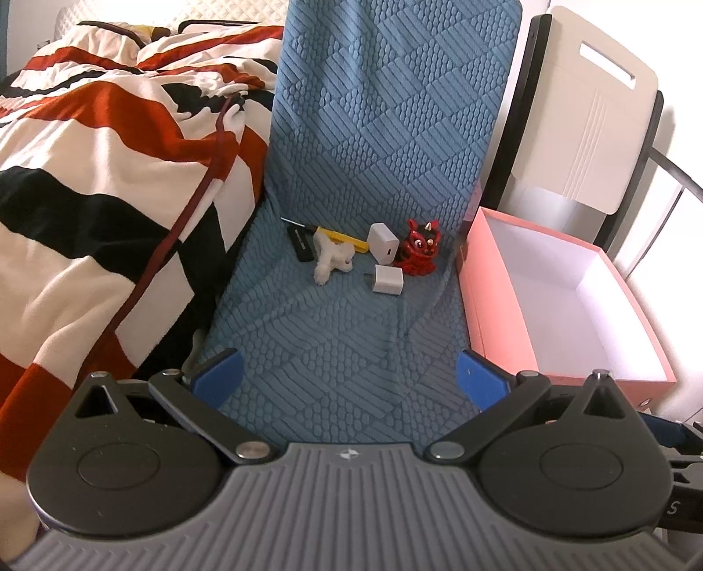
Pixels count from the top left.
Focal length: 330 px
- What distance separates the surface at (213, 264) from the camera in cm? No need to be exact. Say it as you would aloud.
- Forty-one centimetres.
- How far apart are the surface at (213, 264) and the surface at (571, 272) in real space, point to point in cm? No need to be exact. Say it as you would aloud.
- Sixty-seven centimetres.
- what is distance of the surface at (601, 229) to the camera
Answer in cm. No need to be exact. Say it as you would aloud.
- Fifty-six centimetres.
